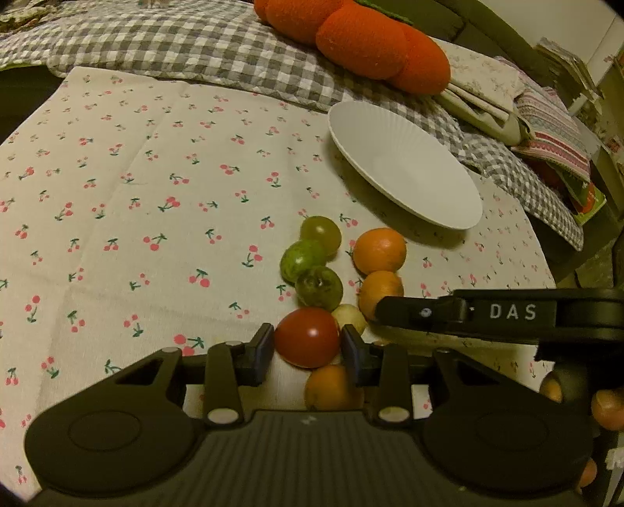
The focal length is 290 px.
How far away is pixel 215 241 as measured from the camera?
0.647 feet

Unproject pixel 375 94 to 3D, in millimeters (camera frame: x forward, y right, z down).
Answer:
(373, 100, -249)

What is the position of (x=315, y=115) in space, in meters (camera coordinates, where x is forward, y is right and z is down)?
(0.343, 0.009, -0.189)

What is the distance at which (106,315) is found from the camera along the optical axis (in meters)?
0.140

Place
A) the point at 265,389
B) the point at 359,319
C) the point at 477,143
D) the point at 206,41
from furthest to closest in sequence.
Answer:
the point at 477,143 > the point at 206,41 > the point at 359,319 > the point at 265,389

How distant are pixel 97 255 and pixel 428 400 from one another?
0.251 meters

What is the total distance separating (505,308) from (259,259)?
156mm

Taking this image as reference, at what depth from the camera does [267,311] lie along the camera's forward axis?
0.597ft

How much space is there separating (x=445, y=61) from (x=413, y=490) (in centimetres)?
52.4

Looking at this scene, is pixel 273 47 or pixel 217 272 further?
pixel 273 47

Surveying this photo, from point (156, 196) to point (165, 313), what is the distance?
97 millimetres

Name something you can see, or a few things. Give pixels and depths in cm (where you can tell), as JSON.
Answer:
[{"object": "cherry-print tablecloth", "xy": [155, 203], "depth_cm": 19.5}, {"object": "small yellow fruit", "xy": [351, 317]}, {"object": "red tomato", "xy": [307, 337], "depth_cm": 14.5}]

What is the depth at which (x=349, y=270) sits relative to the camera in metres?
0.225

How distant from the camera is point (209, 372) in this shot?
81mm

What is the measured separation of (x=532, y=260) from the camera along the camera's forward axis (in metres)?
0.369

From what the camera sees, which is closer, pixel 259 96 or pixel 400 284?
pixel 400 284

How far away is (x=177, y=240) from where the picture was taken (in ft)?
0.612

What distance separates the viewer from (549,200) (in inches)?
20.89
